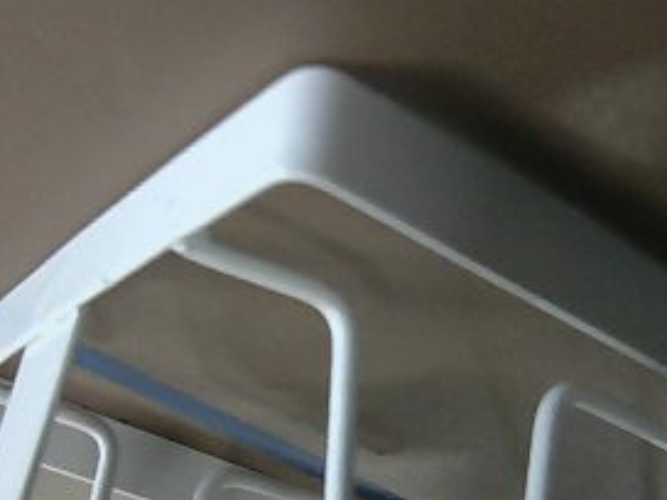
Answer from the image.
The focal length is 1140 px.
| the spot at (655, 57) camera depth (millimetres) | 116 |
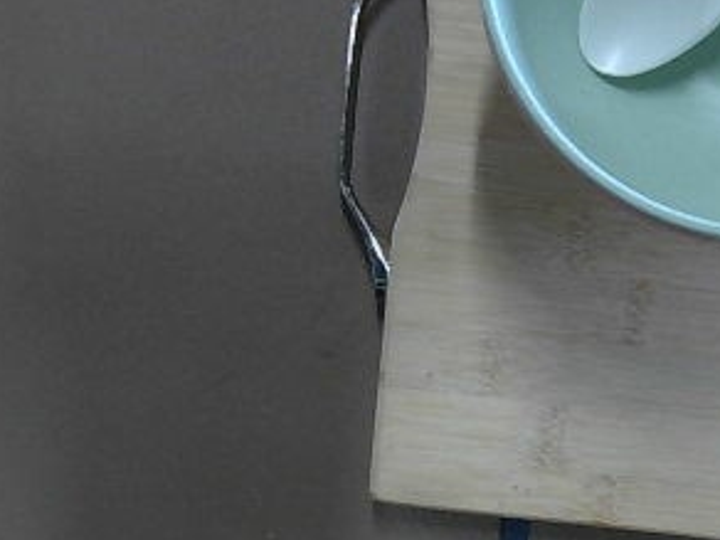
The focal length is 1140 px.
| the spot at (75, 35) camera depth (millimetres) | 357 |
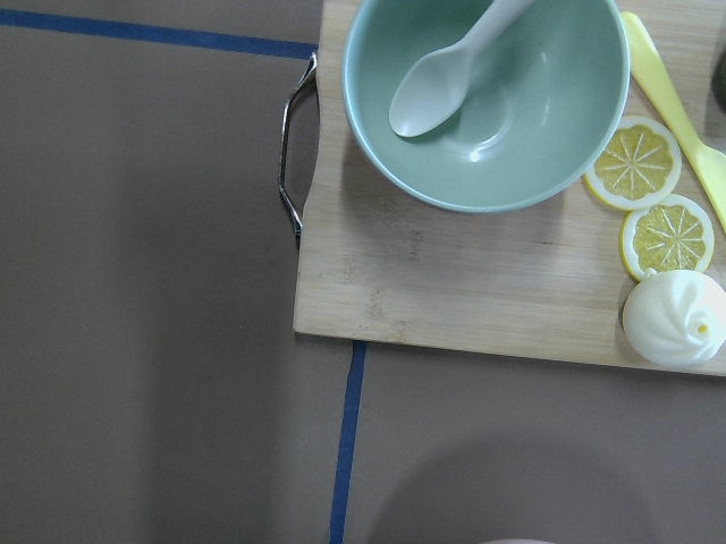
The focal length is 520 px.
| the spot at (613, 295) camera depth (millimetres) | 333 |
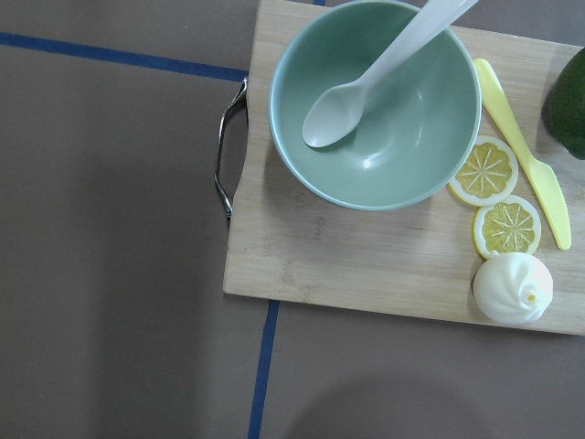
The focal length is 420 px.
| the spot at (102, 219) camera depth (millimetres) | 346 |
